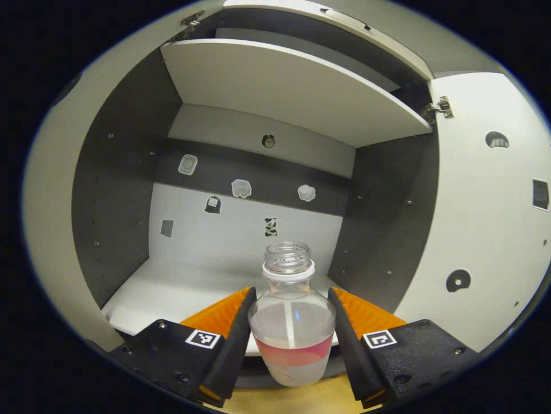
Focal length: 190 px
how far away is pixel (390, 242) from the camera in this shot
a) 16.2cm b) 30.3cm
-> b
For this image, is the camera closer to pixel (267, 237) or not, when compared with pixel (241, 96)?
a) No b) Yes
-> a
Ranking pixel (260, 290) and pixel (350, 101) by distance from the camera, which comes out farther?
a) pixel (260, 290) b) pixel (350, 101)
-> a
